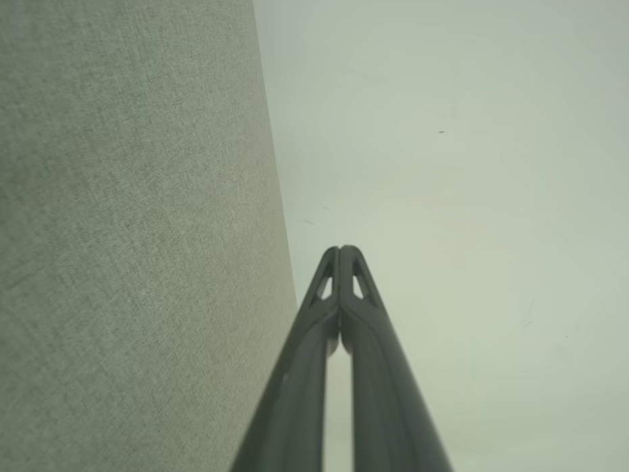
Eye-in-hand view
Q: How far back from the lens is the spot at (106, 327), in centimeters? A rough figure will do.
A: 17
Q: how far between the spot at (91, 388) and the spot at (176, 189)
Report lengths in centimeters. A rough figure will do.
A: 13
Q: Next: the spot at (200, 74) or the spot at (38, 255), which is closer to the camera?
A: spot at (38, 255)
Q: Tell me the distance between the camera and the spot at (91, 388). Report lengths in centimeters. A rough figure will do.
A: 16
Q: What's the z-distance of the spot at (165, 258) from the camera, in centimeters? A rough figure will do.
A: 21
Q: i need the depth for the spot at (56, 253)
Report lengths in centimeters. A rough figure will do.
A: 15
